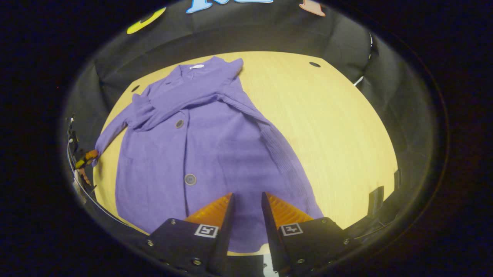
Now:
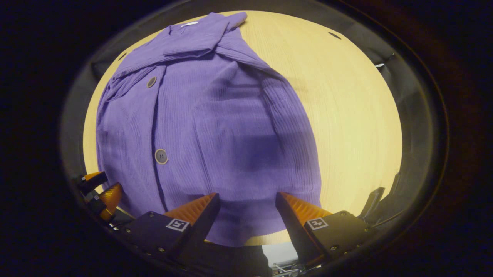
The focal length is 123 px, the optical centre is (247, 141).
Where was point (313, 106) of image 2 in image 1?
[299, 138]
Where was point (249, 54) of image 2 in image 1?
[249, 106]
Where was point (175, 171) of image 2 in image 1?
[202, 190]
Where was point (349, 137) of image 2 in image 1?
[331, 155]
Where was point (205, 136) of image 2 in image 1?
[226, 164]
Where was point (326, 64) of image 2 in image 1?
[308, 101]
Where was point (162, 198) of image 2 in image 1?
[187, 212]
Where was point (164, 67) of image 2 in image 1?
[187, 111]
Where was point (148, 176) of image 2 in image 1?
[176, 195]
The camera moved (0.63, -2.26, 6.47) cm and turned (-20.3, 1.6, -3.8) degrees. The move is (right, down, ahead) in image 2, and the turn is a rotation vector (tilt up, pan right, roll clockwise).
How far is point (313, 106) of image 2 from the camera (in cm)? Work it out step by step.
In image 1: (299, 138)
Lens distortion: too large to triangulate
Estimated depth ≈ 14.0 cm
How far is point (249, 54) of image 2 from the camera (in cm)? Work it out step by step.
In image 1: (249, 106)
Lens distortion: too large to triangulate
Estimated depth ≈ 11.4 cm
